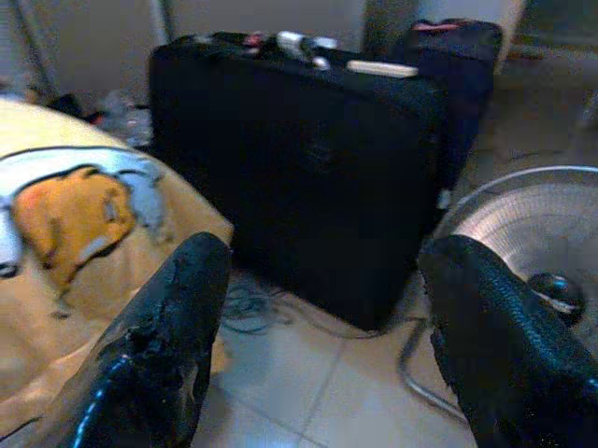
Q1. is the camera less than 1100 millimeters away from point (447, 217)
A1. yes

Q2. is the camera less than 200 millimeters away from point (460, 298)
A2. yes

Q3. is the camera less than 200 millimeters away from point (56, 288)
A3. no

Q4. is the camera less than 2000 millimeters away from point (335, 427)
A4. yes

Q5. is the camera less than 690 millimeters away from point (49, 304)
A5. yes

Q6. is the camera less than 320 millimeters away from point (569, 242)
A6. no

Q7. What distance is point (139, 158) from the camera at?
A7. Close to 523 millimeters.

